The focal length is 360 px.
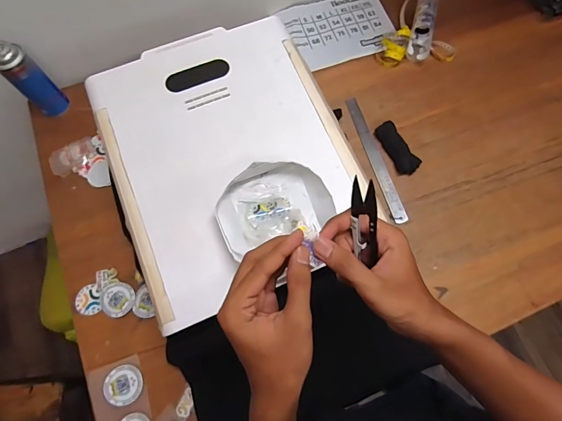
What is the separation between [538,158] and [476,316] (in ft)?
1.293

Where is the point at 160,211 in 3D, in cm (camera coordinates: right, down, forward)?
(-20.4, 0.1, 62.6)

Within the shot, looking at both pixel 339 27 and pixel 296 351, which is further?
pixel 339 27

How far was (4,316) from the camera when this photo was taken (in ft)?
5.168

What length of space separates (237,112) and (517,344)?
1.422 m

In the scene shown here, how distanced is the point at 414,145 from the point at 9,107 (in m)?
1.613

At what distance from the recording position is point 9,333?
155.0 centimetres

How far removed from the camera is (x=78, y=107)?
91.1 cm

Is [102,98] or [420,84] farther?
[420,84]

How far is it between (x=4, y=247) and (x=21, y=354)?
45.8 centimetres

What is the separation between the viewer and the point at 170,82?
0.694 meters

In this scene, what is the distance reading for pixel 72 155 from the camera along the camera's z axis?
0.847m

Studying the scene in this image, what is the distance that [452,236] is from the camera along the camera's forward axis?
0.755 meters

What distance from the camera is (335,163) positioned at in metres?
0.634

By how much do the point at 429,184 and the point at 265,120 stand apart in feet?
1.291

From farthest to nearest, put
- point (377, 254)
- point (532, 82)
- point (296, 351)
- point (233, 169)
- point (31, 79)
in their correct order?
point (532, 82) → point (31, 79) → point (233, 169) → point (377, 254) → point (296, 351)

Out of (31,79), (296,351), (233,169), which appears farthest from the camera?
(31,79)

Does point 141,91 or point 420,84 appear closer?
point 141,91

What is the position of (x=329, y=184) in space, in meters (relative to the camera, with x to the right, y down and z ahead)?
(0.086, -0.045, 0.630)

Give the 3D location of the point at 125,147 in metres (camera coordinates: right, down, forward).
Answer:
(-0.274, -0.112, 0.651)

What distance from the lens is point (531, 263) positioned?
734 millimetres

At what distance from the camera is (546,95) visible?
89.6 centimetres

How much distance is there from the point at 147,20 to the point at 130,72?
0.363 m
